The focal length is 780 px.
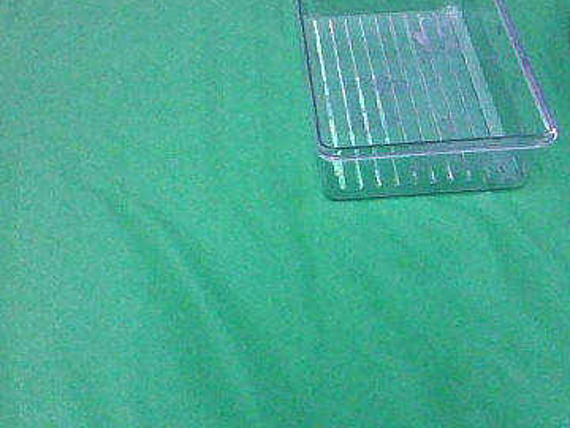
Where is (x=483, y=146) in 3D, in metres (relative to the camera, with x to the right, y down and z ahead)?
(0.110, -0.037, 0.432)

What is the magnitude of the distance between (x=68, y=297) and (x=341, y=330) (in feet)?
0.480

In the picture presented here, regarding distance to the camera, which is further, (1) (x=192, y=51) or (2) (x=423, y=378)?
(1) (x=192, y=51)

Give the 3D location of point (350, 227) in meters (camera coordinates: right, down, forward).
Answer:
(0.038, 0.008, 0.450)

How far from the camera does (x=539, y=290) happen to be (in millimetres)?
423

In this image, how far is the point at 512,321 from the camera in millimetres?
411

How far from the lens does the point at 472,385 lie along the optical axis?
0.389 meters

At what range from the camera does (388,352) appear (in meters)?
0.400

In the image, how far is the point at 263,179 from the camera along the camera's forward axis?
47.2 centimetres

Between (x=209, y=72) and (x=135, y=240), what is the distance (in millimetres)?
146

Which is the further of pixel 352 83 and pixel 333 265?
pixel 352 83

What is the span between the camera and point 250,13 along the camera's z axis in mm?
573

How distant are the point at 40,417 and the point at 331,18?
0.340 m

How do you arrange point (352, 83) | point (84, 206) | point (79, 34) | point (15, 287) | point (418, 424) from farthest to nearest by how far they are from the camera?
point (79, 34)
point (352, 83)
point (84, 206)
point (15, 287)
point (418, 424)

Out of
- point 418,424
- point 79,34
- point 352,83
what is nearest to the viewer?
point 418,424

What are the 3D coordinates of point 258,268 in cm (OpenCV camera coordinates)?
(-1.4, 3.0, 43.2)

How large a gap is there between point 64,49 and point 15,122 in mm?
74

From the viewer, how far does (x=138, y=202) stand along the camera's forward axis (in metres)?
0.462

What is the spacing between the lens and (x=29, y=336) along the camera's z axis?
16.03 inches

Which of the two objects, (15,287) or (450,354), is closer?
(450,354)

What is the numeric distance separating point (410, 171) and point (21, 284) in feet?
0.745

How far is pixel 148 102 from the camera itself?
51.4 centimetres

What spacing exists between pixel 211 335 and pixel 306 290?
5.7 cm
